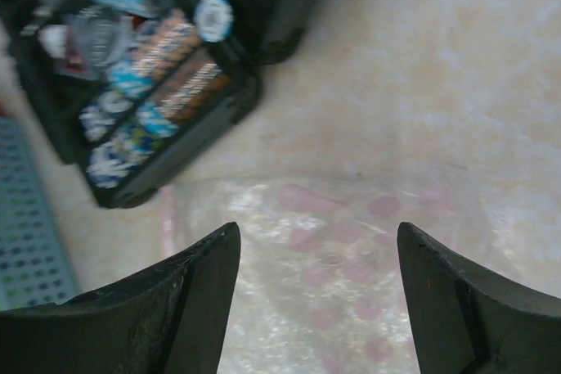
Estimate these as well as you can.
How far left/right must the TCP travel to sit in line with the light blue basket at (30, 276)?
Left by 31.7 cm.
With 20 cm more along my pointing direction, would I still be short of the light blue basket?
No.
